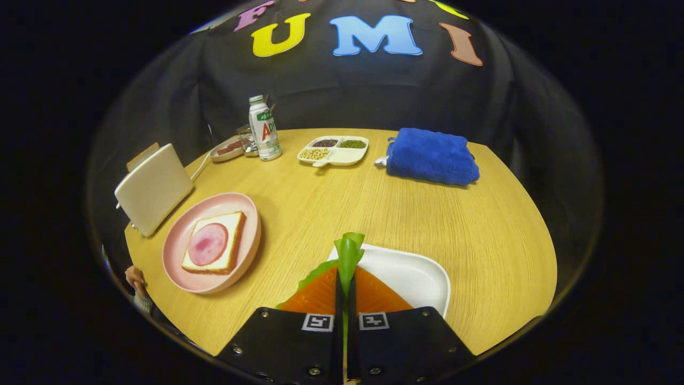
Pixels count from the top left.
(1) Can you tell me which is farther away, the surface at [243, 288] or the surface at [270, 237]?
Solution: the surface at [270, 237]
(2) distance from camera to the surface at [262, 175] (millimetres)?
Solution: 164 millimetres
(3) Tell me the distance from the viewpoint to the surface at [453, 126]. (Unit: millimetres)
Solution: 229 millimetres
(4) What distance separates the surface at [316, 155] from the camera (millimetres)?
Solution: 172 millimetres
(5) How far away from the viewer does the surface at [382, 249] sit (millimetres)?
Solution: 84 millimetres
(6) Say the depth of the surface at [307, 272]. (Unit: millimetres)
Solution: 84 millimetres
